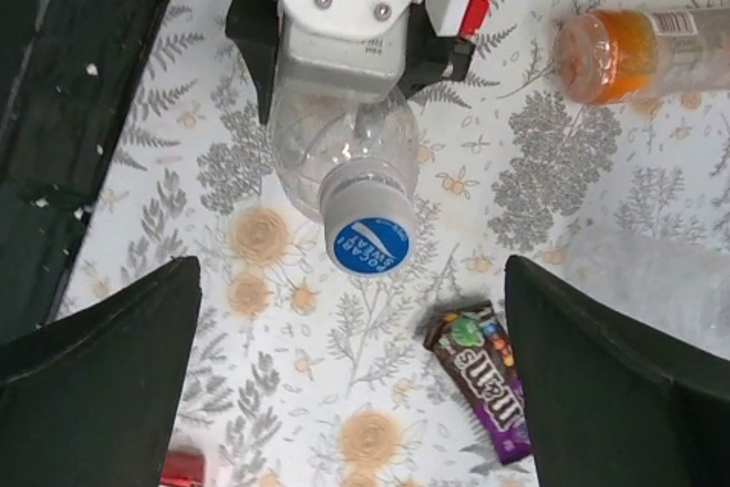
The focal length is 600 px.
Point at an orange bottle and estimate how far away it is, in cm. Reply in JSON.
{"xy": [694, 49], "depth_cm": 39.3}
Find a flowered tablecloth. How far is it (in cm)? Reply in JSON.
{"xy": [325, 432], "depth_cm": 43.6}
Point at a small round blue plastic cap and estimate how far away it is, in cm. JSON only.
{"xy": [372, 242], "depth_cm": 19.2}
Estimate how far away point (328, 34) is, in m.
0.194
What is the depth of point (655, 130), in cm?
46.2
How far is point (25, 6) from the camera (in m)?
0.380
